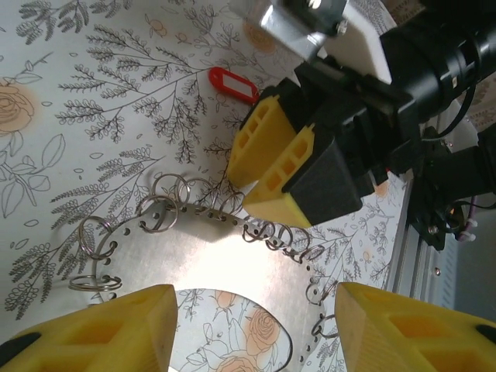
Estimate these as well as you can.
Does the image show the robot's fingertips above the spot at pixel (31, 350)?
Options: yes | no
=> yes
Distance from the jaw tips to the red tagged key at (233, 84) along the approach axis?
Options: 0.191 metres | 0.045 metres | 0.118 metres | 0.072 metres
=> 0.191 metres
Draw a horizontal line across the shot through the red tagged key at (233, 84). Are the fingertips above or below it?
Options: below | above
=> below
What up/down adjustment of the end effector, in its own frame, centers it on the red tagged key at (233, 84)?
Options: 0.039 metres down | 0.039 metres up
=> 0.039 metres up
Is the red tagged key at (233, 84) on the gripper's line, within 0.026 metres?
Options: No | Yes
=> No
